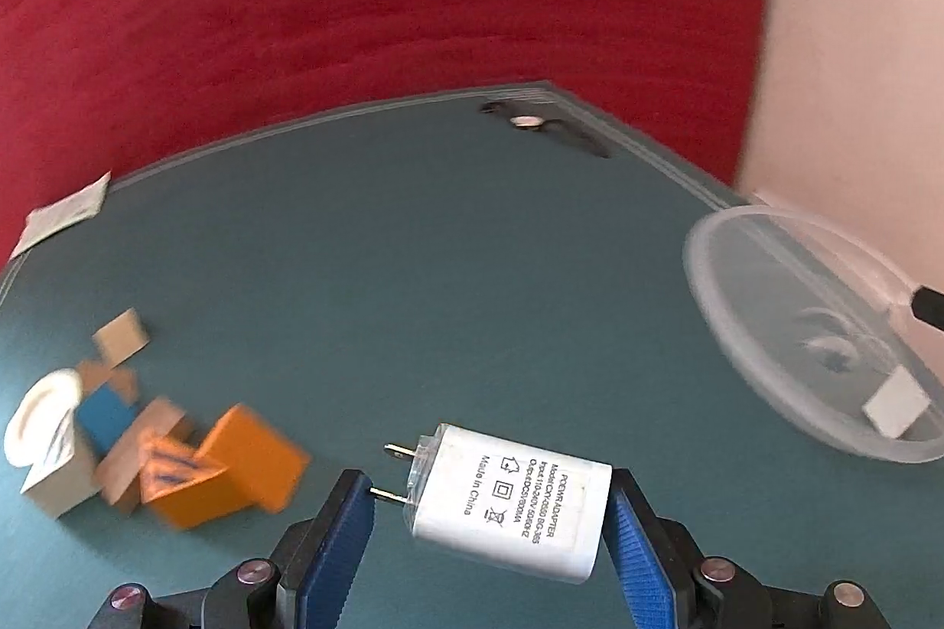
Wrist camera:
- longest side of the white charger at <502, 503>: 4.5 cm
